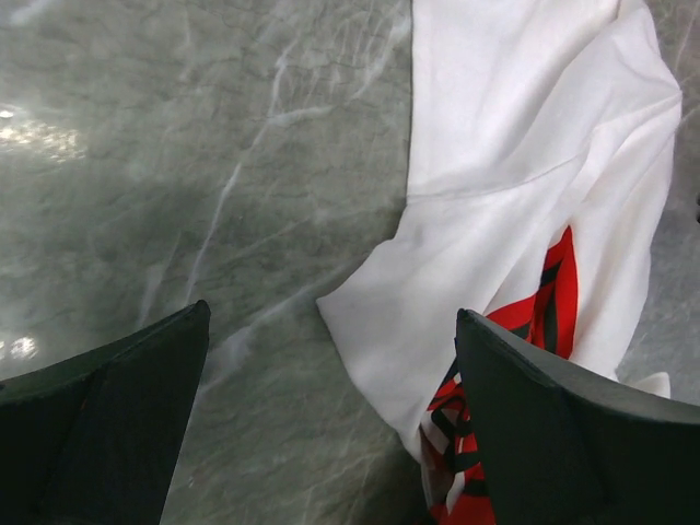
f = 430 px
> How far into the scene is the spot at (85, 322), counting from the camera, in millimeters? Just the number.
148
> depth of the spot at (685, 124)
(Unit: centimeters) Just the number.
36
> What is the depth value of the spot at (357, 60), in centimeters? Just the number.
19
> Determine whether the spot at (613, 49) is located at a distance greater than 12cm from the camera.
yes
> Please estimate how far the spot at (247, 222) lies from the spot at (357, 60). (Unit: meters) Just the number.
0.09
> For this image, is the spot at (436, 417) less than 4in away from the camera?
no
